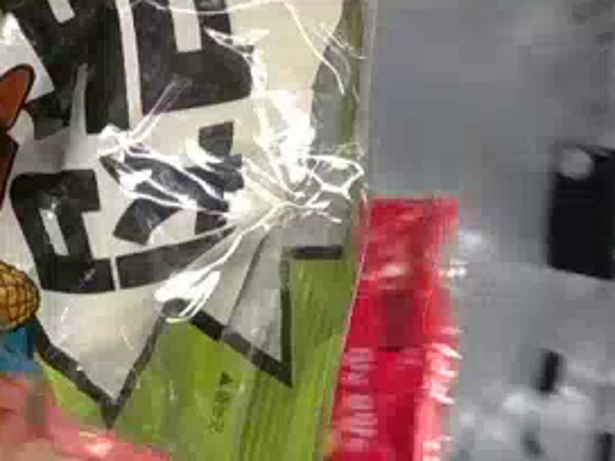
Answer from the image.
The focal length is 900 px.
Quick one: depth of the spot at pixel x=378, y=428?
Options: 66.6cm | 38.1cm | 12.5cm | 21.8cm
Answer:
38.1cm
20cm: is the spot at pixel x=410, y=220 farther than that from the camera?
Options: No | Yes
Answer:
Yes
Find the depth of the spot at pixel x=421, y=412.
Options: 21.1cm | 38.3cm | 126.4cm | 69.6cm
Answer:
38.3cm
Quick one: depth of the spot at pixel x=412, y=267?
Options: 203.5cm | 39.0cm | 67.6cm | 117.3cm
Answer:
39.0cm
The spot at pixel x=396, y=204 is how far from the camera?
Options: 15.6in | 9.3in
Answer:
15.6in
